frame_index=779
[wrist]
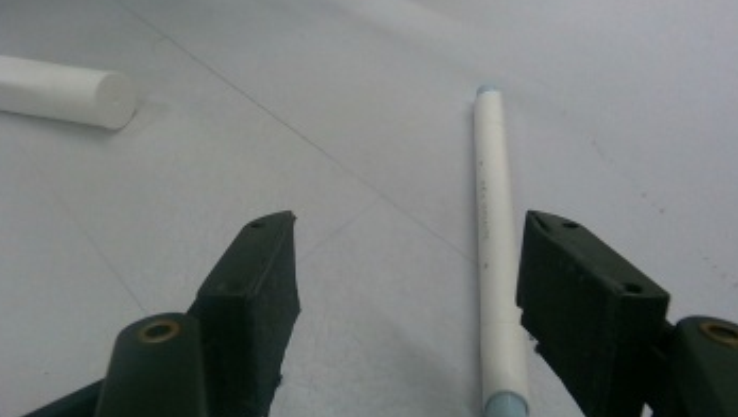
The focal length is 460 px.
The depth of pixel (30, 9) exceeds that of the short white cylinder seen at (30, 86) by 82 millimetres.
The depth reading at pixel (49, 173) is 191 millimetres.
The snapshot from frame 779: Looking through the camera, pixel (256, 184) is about 187 millimetres away.
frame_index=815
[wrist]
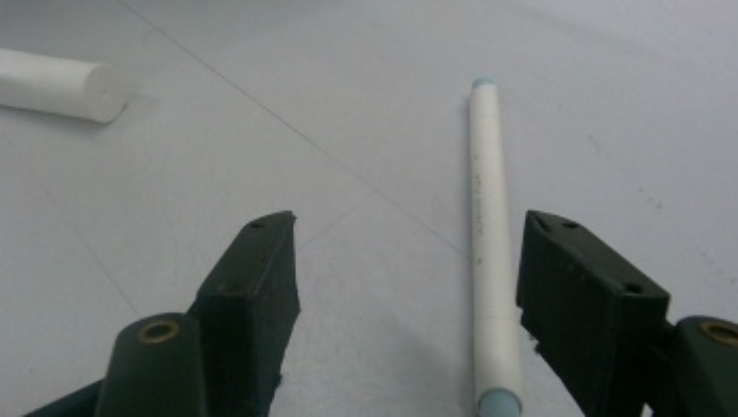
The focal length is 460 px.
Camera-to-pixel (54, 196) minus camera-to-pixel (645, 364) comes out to 109 millimetres.
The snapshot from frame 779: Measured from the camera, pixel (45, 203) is 181 millimetres away.
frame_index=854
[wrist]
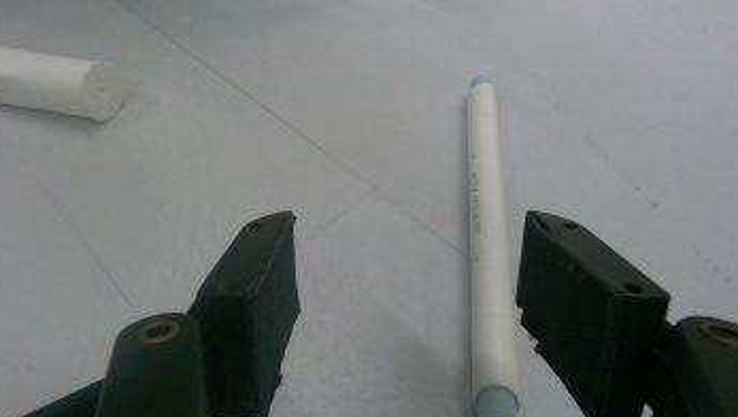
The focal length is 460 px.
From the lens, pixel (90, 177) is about 183 millimetres away.
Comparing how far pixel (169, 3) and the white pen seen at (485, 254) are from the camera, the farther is pixel (169, 3).
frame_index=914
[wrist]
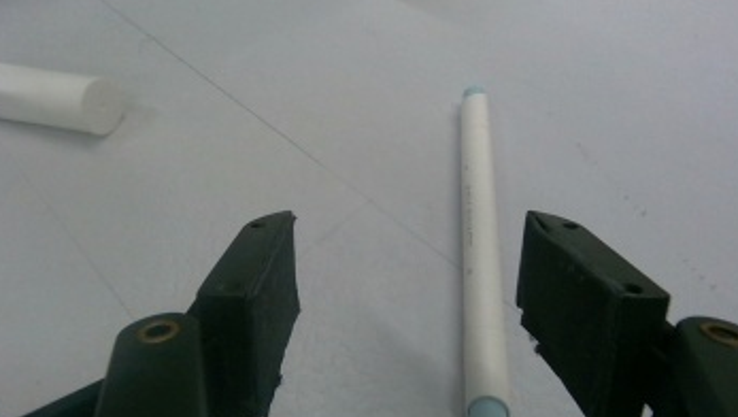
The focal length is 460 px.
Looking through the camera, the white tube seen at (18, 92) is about 196 millimetres away.
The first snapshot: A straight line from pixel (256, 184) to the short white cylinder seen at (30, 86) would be 107 millimetres long.
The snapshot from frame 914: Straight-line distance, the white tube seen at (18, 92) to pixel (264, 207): 119 millimetres.
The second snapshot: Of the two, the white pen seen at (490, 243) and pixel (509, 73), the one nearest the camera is the white pen seen at (490, 243).
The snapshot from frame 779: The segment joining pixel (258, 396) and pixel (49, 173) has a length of 172 millimetres.
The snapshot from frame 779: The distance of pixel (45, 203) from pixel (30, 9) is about 171 millimetres.
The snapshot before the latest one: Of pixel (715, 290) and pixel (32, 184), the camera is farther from pixel (32, 184).
